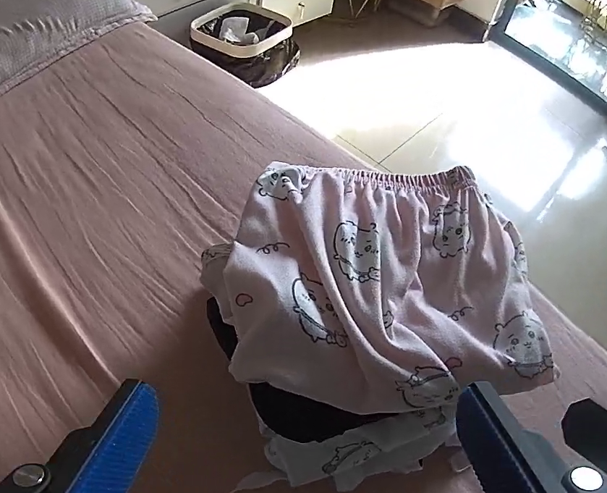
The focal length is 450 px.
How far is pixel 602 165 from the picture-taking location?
4.512 feet

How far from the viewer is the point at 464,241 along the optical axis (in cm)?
27.7

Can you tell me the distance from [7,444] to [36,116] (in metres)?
0.410

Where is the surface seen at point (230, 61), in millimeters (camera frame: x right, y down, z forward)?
(-177, -450, 1004)

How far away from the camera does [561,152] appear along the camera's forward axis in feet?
4.490

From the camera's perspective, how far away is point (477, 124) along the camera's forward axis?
1368 millimetres

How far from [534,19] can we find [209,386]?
2.613 m

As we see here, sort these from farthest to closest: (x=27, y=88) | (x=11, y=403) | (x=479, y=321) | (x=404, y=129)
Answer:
1. (x=404, y=129)
2. (x=27, y=88)
3. (x=11, y=403)
4. (x=479, y=321)

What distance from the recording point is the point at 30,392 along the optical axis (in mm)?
322

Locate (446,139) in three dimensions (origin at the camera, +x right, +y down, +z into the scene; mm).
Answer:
(443, -335, 1302)

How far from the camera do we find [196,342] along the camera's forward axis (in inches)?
14.65

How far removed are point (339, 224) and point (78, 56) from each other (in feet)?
1.795

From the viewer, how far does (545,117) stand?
57.59 inches

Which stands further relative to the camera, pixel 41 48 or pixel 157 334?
pixel 41 48

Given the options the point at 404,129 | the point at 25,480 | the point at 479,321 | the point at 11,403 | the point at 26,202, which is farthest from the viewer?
the point at 404,129

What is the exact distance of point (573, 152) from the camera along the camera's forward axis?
1382mm

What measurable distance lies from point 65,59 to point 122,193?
0.307 meters

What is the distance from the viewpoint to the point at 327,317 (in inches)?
9.39

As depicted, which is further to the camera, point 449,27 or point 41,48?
point 449,27

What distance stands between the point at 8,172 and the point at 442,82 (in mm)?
1414

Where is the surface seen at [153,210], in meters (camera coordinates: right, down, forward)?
(-0.155, -0.038, 0.438)

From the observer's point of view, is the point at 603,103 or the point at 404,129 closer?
the point at 404,129
